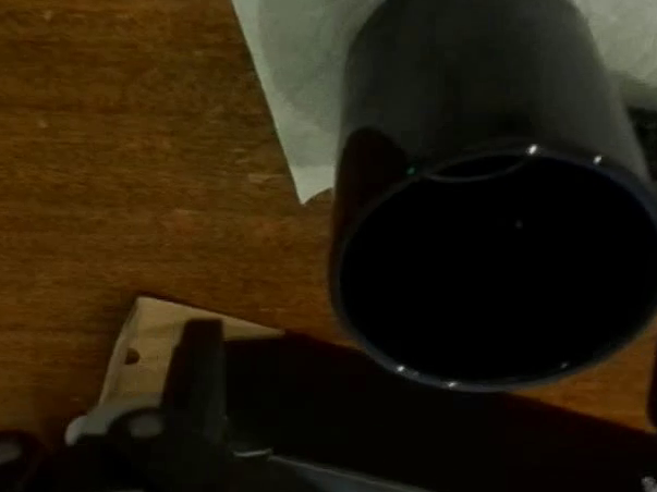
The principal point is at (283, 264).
Please provide the camera-relative position of the mug as an (x, y, z) triple in inches, using the convention x right, y down, z forward.
2.6, 0.0, 9.2
